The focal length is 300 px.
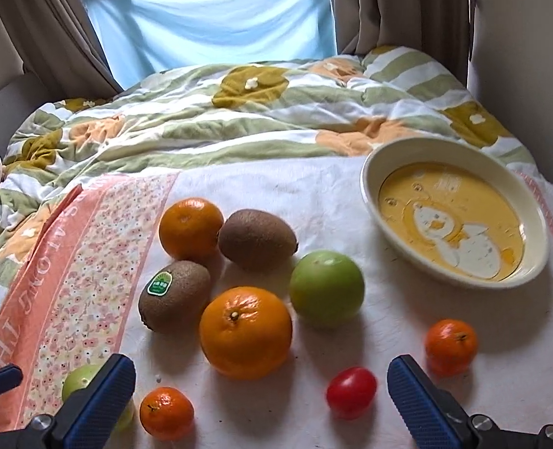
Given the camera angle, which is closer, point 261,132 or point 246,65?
point 261,132

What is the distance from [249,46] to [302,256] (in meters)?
1.359

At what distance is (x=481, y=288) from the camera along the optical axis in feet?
0.576

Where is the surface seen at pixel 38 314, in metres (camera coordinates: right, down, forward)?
(-0.258, 0.086, 0.239)

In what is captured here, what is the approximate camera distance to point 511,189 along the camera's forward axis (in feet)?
0.828

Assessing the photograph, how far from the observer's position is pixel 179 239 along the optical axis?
232mm

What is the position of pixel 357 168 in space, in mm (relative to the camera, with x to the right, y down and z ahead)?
(89, -64, 324)

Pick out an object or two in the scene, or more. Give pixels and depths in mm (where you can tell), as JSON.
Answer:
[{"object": "stickered kiwi", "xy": [174, 295], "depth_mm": 197}, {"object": "red cherry tomato", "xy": [351, 391], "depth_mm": 150}, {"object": "cream bowl", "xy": [533, 217]}, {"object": "small mandarin", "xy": [451, 346], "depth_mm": 154}, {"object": "flowered green quilt", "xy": [259, 100], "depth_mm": 823}]

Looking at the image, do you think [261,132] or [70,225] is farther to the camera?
[261,132]

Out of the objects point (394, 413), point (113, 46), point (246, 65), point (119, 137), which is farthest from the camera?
point (113, 46)

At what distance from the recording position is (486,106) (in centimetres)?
97.9

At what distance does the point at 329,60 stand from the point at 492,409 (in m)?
1.171

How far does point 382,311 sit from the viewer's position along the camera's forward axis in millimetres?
207

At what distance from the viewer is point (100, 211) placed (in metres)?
0.336

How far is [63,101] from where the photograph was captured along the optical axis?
3.544 feet

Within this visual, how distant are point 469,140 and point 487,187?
1.595 ft

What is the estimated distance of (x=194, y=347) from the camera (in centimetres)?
20.3

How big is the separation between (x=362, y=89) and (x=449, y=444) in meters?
0.879
